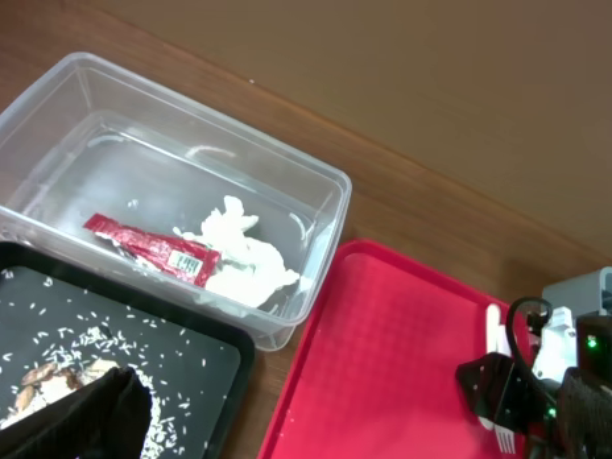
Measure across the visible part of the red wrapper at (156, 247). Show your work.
Actual span: about 13.7 cm
Endpoints: (87, 220), (212, 270)
Apparent span = sqrt((212 - 87)^2 + (270 - 220)^2) = 135 px
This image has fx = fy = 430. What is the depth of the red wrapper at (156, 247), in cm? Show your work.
Depth = focal length * actual span / apparent span = 430 * 13.7 / 135 = 43.6 cm
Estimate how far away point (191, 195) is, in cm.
50.8
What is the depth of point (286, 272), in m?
0.495
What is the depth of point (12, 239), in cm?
41.8
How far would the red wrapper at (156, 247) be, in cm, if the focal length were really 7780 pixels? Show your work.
Depth = focal length * actual span / apparent span = 7780 * 13.7 / 135 = 789.5 cm
